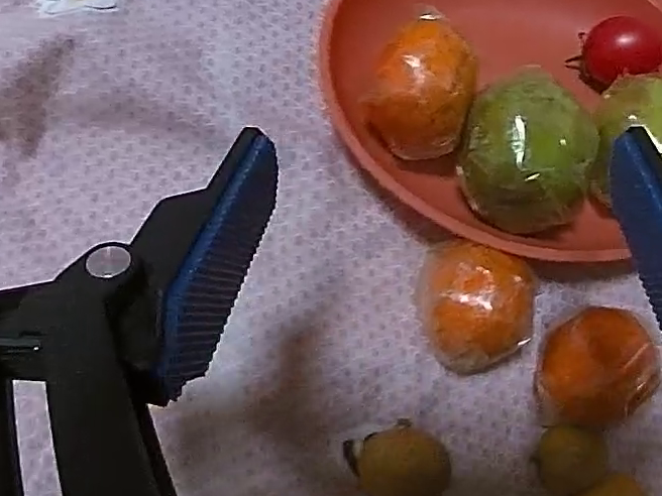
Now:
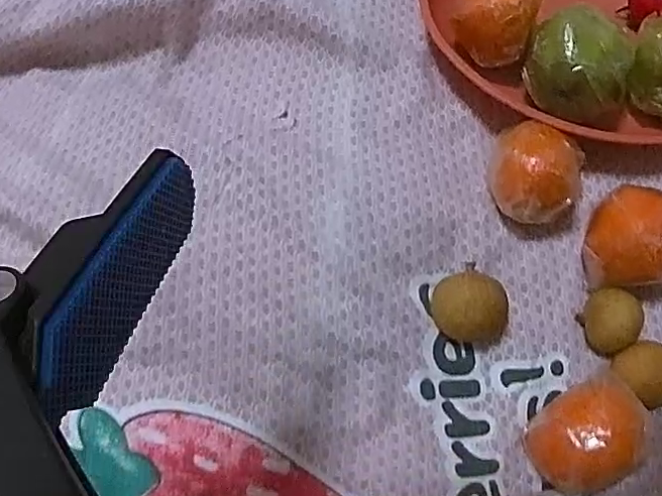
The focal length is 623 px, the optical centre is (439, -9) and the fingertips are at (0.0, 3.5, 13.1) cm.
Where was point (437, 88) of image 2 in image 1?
[348, 187]
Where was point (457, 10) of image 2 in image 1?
[371, 91]
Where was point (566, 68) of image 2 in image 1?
[516, 174]
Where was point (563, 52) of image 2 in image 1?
[511, 154]
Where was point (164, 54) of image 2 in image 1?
[8, 149]
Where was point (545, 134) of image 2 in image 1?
[490, 268]
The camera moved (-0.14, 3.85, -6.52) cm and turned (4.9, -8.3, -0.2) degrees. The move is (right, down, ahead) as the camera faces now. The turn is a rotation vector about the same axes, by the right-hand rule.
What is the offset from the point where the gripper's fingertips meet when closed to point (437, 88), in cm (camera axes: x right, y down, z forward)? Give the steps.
Match in image 1: (348, 187)
Lens distortion: small
Corrected for the turn = (348, 187) rotated by (-4.9, 8.3, 0.2) degrees = (437, 245)
Disparity in y = 245 - 88 = 157 px
Pixels from centre = 245 - (-9) = 254 px
Depth = (focal length * move down - pixels from centre * move ahead) / disparity = (623 * 3.85 - 254 * (-6.52)) / 157 = (2398.55 - (-1656.08)) / 157 = 4054.63 / 157 = 25.8 cm
Right of the camera = (x - centre x) * depth / focal length = (437 - 439) * 25.8 / 623 = -0.1 cm
Down from the camera = (y - centre y) * depth / focal length = (88 - (-9)) * 25.8 / 623 = 4.0 cm
From the fingertips = (right, down, depth) - fingertips = (-0.1, 4.0, 25.8) - (0.0, 3.5, 13.1) = (-0.1, 0.5, 12.7) cm
Between the fingers? no
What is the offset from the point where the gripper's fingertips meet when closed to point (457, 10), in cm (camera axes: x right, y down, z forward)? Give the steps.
Match in image 1: (371, 91)
Lens distortion: small
Corrected for the turn = (371, 91) rotated by (-4.9, 8.3, 0.2) degrees = (461, 146)
Disparity in y = 146 - 10 = 136 px
Pixels from centre = 146 - (-9) = 155 px
Depth = (focal length * move down - pixels from centre * move ahead) / disparity = (623 * 3.85 - 155 * (-6.52)) / 136 = (2398.55 - (-1010.6)) / 136 = 3409.15 / 136 = 25.1 cm
Right of the camera = (x - centre x) * depth / focal length = (457 - 439) * 25.1 / 623 = 0.7 cm
Down from the camera = (y - centre y) * depth / focal length = (10 - (-9)) * 25.1 / 623 = 0.8 cm
From the fingertips = (right, down, depth) - fingertips = (0.7, 0.8, 25.1) - (0.0, 3.5, 13.1) = (0.7, -2.7, 12.0) cm
Between the fingers? no
